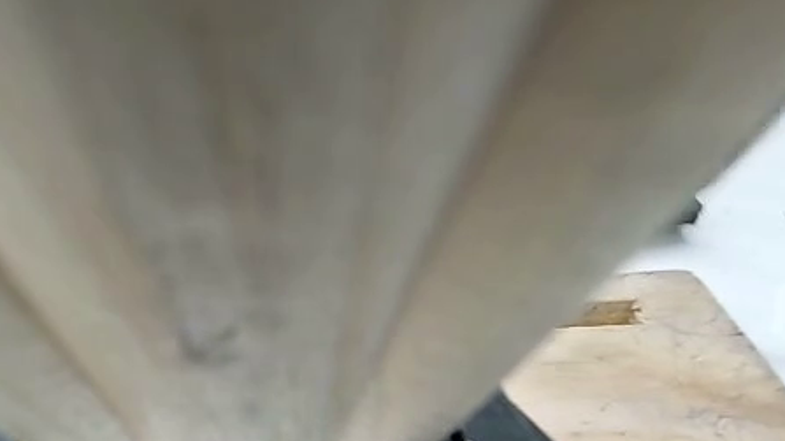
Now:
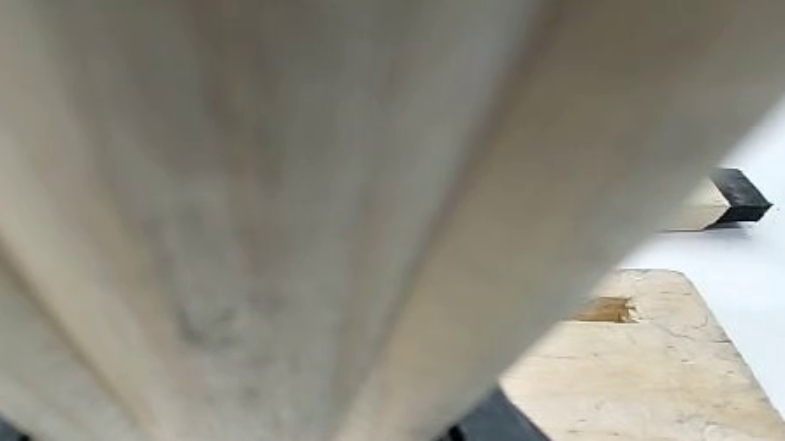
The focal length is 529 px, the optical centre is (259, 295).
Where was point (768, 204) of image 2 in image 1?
[707, 205]
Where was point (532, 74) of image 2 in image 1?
moved
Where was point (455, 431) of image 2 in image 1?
on the gripper
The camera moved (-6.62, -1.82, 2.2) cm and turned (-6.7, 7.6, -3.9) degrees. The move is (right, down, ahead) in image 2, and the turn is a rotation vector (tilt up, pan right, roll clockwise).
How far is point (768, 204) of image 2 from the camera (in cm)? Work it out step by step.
In image 1: (707, 205)
Lens distortion: small
Corrected for the turn = (707, 205) rotated by (6.7, -7.6, 3.9) degrees = (613, 178)
Shift in x = 613 − 768 = -155 px
Pixels from centre = 613 − 259 = 354 px
Depth = (focal length × move right − pixels from centre × move ahead) / shift = (529 × (-6.62) − 354 × 2.2) / (-155) = (-3501.98 − 778.8) / (-155) = -4280.78 / (-155) = 27.6 cm
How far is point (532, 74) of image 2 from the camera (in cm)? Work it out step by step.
In image 1: it moved, so can't triangulate
Estimated depth ≈ 3.7 cm
